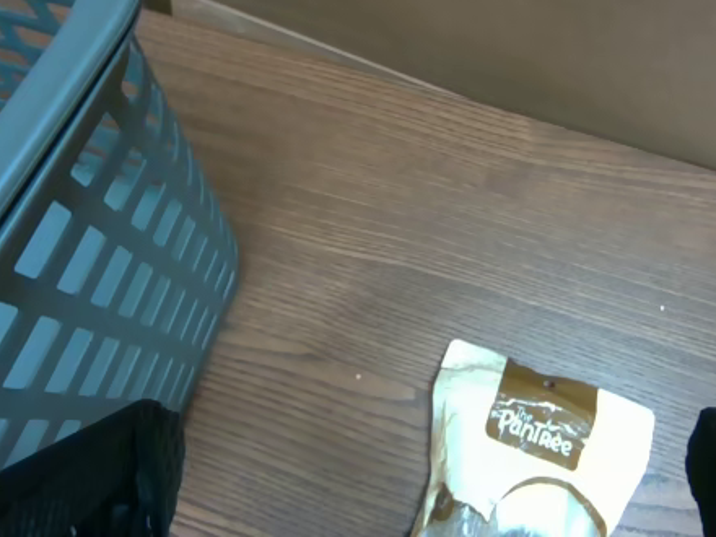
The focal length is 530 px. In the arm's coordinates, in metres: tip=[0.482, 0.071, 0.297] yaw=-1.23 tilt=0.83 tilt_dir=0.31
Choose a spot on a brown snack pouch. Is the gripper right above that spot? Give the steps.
Brown snack pouch: pixel (534, 456)
Going straight down, the gripper lands at: (413, 449)
Offset right in the picture ~ 0.080 m
Offset up in the picture ~ -0.005 m
Picture right, in the arm's axes = (cos(yaw), sin(yaw)) = (cos(-1.23), sin(-1.23)) = (0.334, -0.942)
Picture up, in the arm's axes = (-sin(yaw), cos(yaw)) = (0.942, 0.334)
Move = offset right * picture right + offset up * picture up = 0.080 * (0.334, -0.942) + (-0.005) * (0.942, 0.334) = (0.022, -0.077) m
Goal = tip + move = (0.482, 0.071) + (0.022, -0.077) = (0.504, -0.006) m
Distance to move = sqrt(0.022**2 + (-0.077)**2) = 0.080 m
Lined up (within 0.02 m)? 0.080 >= 0.02, so no
